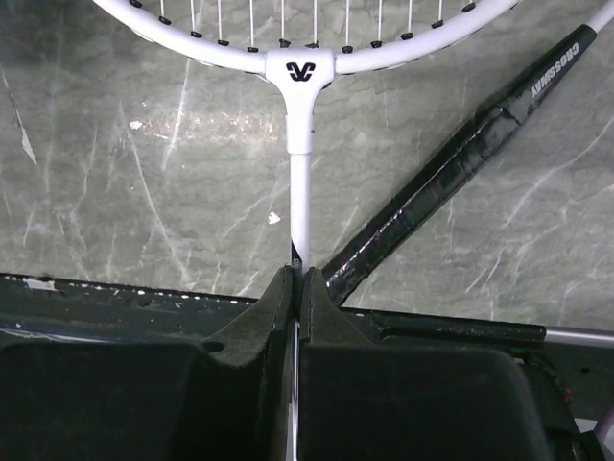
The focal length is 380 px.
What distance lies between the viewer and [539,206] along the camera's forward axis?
23.0 cm

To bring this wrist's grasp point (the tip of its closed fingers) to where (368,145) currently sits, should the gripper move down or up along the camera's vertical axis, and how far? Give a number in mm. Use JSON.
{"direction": "up", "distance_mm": 68}

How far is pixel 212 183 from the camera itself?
25.4 centimetres

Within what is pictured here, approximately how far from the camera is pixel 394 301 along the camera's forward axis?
0.922 ft

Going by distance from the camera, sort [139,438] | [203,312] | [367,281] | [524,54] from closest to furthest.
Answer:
1. [139,438]
2. [524,54]
3. [367,281]
4. [203,312]

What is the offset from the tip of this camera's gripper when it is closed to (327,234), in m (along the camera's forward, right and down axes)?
(0.112, 0.015, -0.014)

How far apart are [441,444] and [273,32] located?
0.711 feet

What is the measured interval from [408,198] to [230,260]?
0.141 metres

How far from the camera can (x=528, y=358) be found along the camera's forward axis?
26.9 centimetres

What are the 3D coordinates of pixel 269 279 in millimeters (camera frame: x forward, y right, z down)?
(287, -34, 38)

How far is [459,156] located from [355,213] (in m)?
0.076

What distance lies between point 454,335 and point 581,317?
88 mm

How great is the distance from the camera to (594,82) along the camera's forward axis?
19.4cm

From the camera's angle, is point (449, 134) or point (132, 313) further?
point (132, 313)

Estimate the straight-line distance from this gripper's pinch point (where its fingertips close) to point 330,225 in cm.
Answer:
11.1

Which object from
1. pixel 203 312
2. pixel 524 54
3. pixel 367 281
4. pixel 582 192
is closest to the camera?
pixel 524 54

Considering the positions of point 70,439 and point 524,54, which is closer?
point 70,439

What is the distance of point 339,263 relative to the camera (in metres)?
0.246

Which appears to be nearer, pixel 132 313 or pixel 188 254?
pixel 188 254

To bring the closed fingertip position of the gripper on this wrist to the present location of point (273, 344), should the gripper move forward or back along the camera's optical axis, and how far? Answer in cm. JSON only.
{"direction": "back", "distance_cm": 7.3}

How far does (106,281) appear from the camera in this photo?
1.025 ft

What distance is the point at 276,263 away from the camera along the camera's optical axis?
279 millimetres

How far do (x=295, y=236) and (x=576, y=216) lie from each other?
195 mm

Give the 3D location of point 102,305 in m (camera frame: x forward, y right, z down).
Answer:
(0.324, -0.184, 0.067)

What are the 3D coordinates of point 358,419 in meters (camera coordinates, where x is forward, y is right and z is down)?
(0.030, 0.003, 0.015)

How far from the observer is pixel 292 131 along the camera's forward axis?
0.120 m

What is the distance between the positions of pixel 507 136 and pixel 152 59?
204 millimetres
